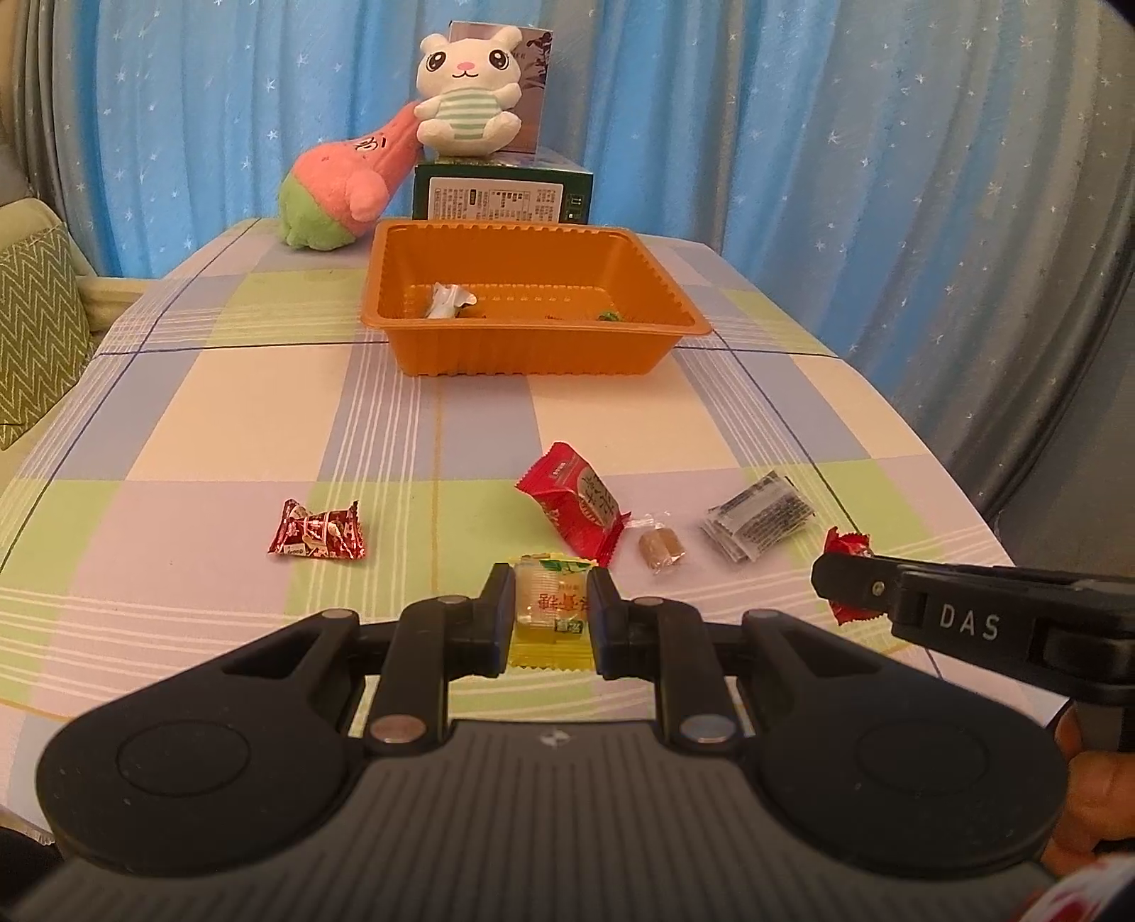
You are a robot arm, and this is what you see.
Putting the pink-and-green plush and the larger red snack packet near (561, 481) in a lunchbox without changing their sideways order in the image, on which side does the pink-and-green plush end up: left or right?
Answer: Left.
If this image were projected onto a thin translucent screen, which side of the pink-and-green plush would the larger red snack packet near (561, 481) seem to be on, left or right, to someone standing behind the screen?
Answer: Left.
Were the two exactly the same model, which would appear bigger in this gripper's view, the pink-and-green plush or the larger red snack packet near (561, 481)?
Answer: The larger red snack packet.
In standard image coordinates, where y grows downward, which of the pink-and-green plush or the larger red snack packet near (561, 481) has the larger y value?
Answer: The larger red snack packet.
